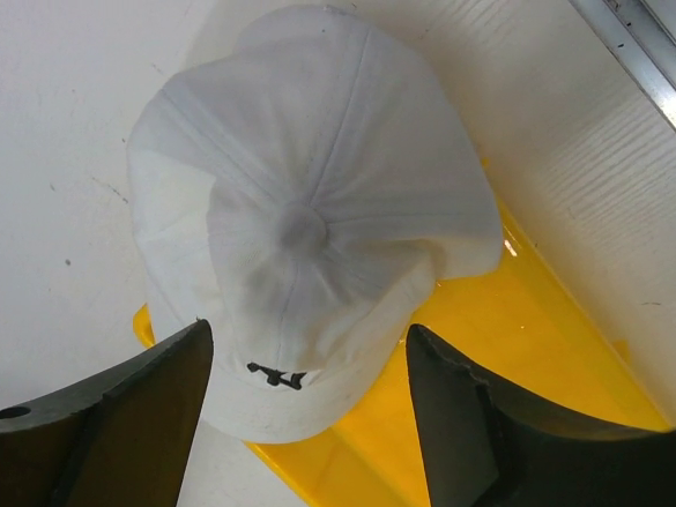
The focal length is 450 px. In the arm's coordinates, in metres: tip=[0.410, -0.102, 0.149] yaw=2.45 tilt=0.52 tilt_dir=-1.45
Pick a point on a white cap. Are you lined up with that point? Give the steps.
White cap: at (310, 187)
Going straight down, the gripper lands at: (323, 313)
Offset right in the image: about -0.004 m
Offset up in the image: about 0.046 m
Image right, in the arm's axes = (cos(yaw), sin(yaw)) = (cos(2.45), sin(2.45)) = (-0.770, 0.638)
Image up, in the arm's axes = (-sin(yaw), cos(yaw)) = (-0.638, -0.770)
Move = offset right * image right + offset up * image up = -0.004 * (-0.770, 0.638) + 0.046 * (-0.638, -0.770) = (-0.026, -0.038) m
Goal = tip + move = (0.410, -0.102) + (-0.026, -0.038) = (0.384, -0.140) m
Distance to move = sqrt((-0.026)^2 + (-0.038)^2) = 0.046 m
Lined up (within 0.02 m)? 0.046 >= 0.02, so no
